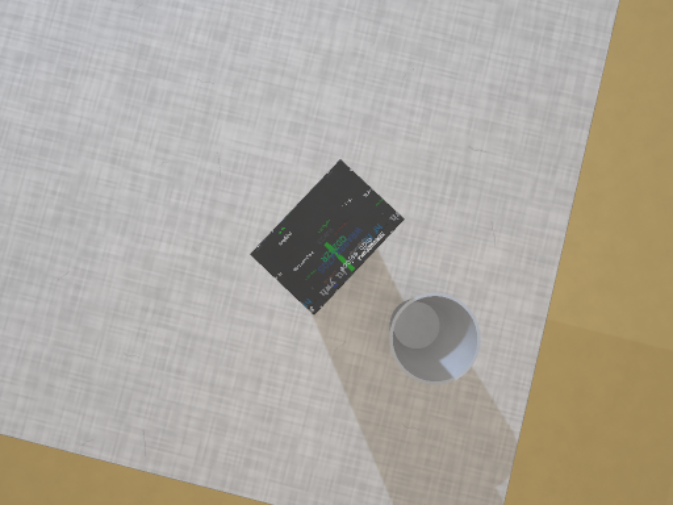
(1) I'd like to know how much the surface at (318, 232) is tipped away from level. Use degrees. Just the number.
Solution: 0
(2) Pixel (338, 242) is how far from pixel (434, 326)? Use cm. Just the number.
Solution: 23.6
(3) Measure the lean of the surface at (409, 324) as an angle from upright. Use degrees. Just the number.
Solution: 90
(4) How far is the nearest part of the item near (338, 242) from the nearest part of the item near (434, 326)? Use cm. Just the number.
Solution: 5.7
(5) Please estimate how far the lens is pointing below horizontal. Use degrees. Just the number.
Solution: 88
